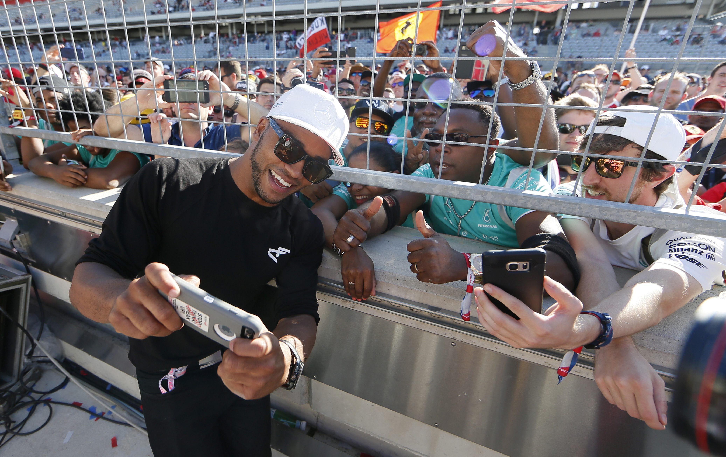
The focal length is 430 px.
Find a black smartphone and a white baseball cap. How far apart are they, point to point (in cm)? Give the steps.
Black smartphone: pixel (516, 275), depth ≈ 79.0 cm
White baseball cap: pixel (642, 129), depth ≈ 105.9 cm
Gap across the image ≈ 52.3 cm
Depth gap = 105.9 - 79.0 = 26.9 cm
Straight-line distance = √(gap across the image² + depth gap²) = √(52.3² + 26.9²) = 58.8 cm
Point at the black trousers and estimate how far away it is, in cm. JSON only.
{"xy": [203, 416], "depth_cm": 127.4}
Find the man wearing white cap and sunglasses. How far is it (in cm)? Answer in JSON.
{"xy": [227, 264], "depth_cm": 115.1}
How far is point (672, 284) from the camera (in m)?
0.92
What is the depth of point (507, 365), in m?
1.07
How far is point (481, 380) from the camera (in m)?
1.11
